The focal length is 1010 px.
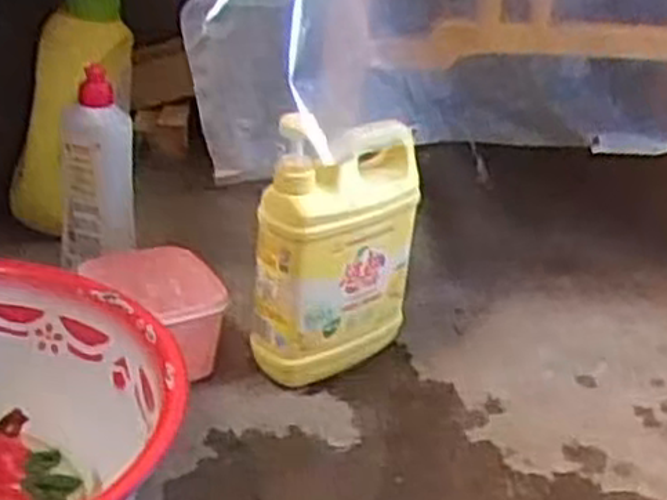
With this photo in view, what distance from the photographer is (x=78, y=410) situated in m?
0.78

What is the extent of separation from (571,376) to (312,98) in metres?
0.36

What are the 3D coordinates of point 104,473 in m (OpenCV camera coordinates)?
(-0.170, 0.165, 0.750)

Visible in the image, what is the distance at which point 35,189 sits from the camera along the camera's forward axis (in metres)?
0.98

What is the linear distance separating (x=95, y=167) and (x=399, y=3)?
315mm

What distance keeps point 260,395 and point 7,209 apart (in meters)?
0.38

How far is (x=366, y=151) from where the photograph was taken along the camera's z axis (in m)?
0.85

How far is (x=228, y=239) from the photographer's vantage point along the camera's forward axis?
1208mm

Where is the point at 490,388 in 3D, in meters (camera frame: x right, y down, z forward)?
(0.141, 0.124, 0.909)

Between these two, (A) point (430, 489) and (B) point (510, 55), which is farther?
(B) point (510, 55)

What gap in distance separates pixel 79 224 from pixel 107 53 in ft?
0.76

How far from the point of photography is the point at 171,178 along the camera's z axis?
1.23 metres

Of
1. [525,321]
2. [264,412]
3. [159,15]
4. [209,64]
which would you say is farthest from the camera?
[159,15]

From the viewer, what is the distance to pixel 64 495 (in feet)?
2.44

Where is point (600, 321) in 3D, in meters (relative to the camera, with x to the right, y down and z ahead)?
(0.265, 0.071, 1.009)

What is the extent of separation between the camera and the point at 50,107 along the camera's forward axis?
0.93 metres

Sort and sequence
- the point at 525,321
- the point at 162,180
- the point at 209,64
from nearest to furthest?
the point at 209,64 → the point at 525,321 → the point at 162,180

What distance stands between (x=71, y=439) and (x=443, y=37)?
0.45m

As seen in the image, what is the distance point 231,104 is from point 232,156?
0.130 ft

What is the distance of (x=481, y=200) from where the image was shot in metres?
1.21

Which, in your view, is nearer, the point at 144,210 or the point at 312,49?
the point at 312,49

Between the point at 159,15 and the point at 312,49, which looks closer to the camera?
the point at 312,49

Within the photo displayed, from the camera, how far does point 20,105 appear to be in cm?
106.0
